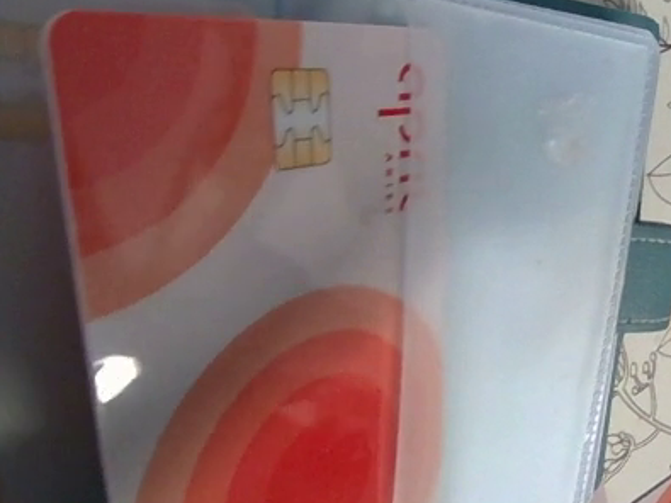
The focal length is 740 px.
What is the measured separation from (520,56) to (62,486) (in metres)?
0.085

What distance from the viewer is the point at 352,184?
0.096 m

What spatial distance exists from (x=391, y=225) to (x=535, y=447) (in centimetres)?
5.5

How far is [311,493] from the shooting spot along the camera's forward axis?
10.1 cm

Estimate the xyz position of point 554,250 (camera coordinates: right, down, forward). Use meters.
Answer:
(0.036, 0.000, 0.117)

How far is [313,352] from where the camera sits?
0.320 feet

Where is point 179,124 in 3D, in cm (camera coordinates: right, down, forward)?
(-1.6, -1.3, 8.3)

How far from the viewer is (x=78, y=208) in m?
0.080

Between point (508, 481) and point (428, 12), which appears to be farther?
point (508, 481)

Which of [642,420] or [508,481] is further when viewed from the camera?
[642,420]

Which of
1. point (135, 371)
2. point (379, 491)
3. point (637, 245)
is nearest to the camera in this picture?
point (135, 371)

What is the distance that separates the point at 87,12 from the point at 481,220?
0.191ft

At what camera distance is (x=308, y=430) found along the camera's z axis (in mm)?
99

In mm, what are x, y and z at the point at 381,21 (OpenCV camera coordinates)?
(6, -30, 97)

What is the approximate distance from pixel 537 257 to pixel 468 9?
40 mm

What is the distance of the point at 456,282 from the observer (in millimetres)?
109

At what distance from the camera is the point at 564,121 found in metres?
0.113

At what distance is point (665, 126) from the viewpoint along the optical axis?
15.3cm

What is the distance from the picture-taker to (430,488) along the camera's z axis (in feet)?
0.383

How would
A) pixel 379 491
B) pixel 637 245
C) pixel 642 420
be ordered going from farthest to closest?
pixel 642 420 > pixel 637 245 > pixel 379 491

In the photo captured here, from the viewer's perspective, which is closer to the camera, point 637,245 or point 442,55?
point 442,55

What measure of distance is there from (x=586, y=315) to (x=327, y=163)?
0.059 metres
